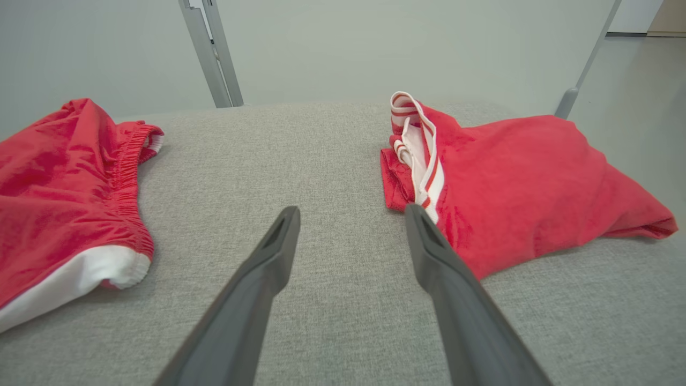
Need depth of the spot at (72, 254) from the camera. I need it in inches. 5.6 in
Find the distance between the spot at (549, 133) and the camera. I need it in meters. 0.232 m
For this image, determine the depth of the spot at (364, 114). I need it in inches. 13.6 in
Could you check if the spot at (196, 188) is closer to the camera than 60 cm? yes
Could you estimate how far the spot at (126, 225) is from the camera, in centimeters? 17.3 cm
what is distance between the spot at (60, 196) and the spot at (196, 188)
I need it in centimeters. 9.2 cm
